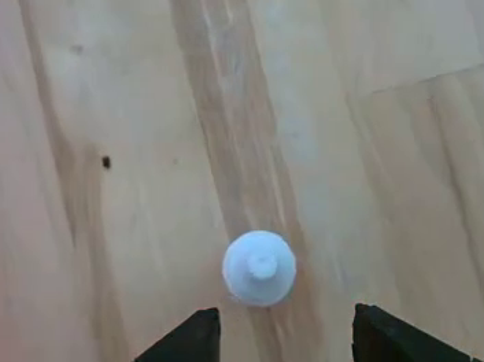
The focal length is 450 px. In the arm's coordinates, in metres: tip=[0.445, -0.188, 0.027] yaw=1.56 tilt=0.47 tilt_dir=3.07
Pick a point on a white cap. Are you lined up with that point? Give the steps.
White cap: at (259, 268)
Where the gripper would land: (272, 312)
Offset right in the image ≈ -0.005 m
Offset up in the image ≈ 0.013 m
Image right, in the arm's axes = (cos(yaw), sin(yaw)) = (cos(1.56), sin(1.56)) = (0.011, 1.000)
Image up, in the arm's axes = (-sin(yaw), cos(yaw)) = (-1.000, 0.011)
Move = offset right · image right + offset up · image up = -0.005 · (0.011, 1.000) + 0.013 · (-1.000, 0.011) = (-0.013, -0.005) m
Target = tip + move = (0.445, -0.188) + (-0.013, -0.005) = (0.432, -0.193) m
Length of the move = √((-0.013)² + (-0.005)²) = 0.014 m
Lined up (within 0.02 m)? 0.014 < 0.02, so yes
